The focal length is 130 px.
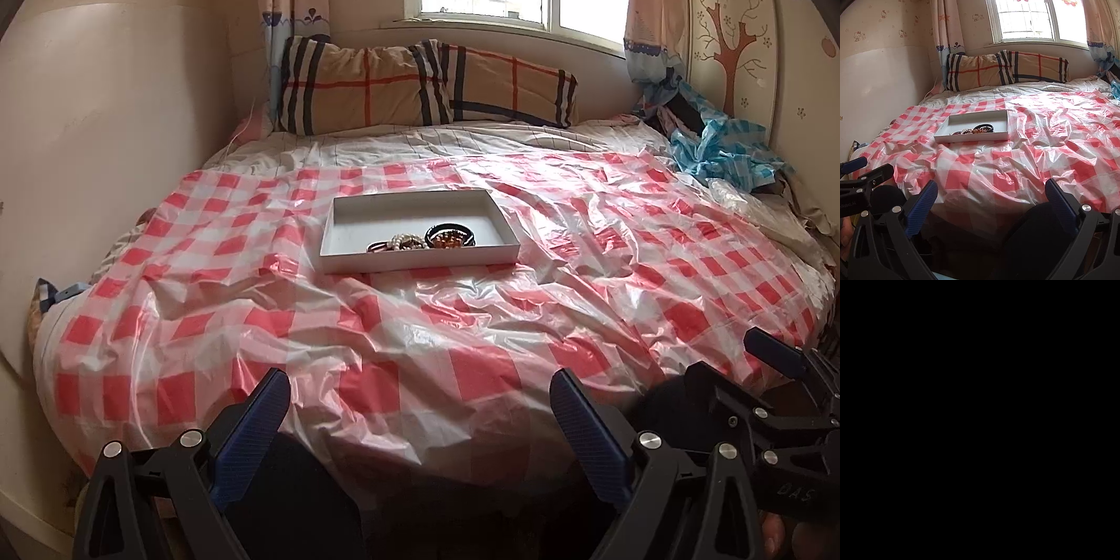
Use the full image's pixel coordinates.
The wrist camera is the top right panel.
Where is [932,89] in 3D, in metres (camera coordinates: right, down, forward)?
(-0.489, -0.517, 1.233)

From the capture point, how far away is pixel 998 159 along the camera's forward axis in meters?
0.348

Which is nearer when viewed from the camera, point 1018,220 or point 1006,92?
point 1018,220

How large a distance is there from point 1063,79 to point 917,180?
4.442ft

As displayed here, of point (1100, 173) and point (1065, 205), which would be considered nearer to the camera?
point (1065, 205)

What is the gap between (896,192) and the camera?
295 mm

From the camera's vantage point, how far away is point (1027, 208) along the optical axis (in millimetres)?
226

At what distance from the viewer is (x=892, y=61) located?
788mm

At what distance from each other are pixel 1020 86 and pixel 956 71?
0.609 meters

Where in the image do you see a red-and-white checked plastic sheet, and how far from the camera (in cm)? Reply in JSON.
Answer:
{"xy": [1055, 150], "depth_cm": 33.5}

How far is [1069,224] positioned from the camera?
57 millimetres

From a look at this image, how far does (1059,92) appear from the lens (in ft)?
2.477

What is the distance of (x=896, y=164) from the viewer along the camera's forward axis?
1.216ft

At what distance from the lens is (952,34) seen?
1010 millimetres

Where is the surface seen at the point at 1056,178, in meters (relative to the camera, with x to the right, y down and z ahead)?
(0.173, 0.087, 0.257)

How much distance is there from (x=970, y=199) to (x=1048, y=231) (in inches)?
6.52

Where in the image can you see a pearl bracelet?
(966,131)

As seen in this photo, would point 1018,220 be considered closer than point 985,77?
Yes

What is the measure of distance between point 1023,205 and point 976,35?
4.879 ft

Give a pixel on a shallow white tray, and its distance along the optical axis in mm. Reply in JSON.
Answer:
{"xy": [1001, 122], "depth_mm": 563}
